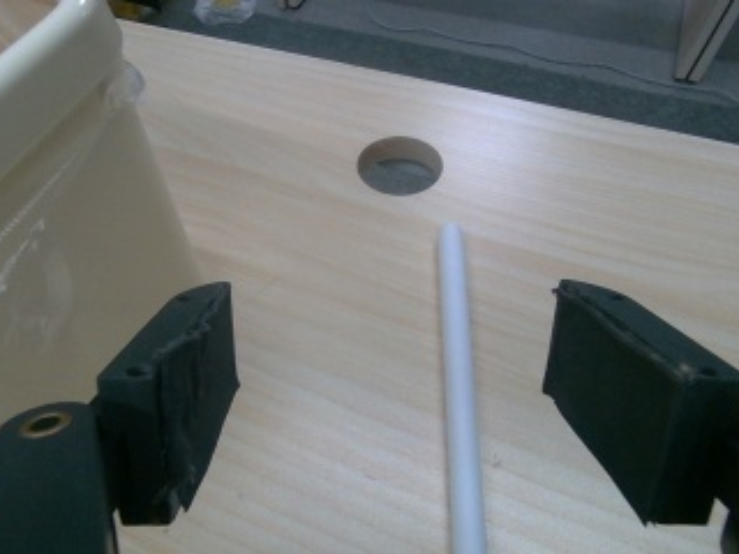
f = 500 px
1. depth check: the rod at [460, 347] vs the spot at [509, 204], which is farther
spot at [509, 204]
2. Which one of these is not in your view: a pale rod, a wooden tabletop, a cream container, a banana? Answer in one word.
Banana
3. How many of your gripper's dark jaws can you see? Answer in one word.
Two
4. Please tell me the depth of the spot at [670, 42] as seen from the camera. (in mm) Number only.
1468
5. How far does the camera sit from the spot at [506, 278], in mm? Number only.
251
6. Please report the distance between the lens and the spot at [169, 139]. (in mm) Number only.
313
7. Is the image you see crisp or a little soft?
It is a little soft, with fine details slightly blurred.
